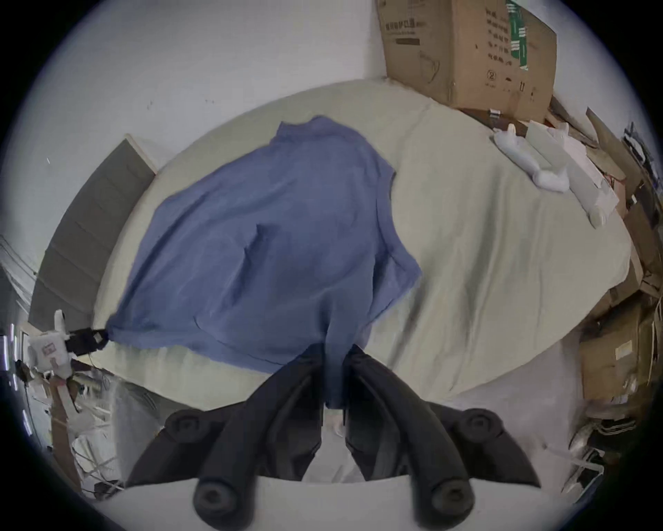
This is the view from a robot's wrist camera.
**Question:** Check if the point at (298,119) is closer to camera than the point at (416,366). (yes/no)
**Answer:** No

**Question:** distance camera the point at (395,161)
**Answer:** 0.288 meters

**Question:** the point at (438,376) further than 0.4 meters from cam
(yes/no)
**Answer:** No

